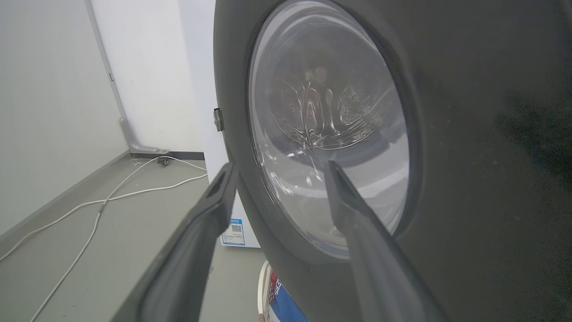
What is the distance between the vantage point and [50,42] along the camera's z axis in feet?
2.489

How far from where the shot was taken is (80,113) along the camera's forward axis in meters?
0.911

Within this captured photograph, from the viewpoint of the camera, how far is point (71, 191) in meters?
0.920

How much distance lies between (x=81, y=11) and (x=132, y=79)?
320 mm

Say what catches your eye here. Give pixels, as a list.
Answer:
- door (469, 157)

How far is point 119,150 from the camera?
1.132 m

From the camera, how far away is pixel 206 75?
435mm

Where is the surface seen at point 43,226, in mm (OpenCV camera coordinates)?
(-935, 281, 786)

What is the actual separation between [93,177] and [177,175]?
41.5 centimetres

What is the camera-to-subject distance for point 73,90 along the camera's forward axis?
0.872m

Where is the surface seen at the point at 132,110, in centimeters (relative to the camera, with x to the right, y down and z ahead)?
(-79.6, -22.9, 112.3)

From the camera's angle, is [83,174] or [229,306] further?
[83,174]

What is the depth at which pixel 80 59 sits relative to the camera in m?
0.882

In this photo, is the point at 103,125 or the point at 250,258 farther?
the point at 103,125

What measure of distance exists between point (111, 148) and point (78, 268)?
63.0cm

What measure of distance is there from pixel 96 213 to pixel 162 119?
1.702 feet

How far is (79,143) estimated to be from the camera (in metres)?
0.917
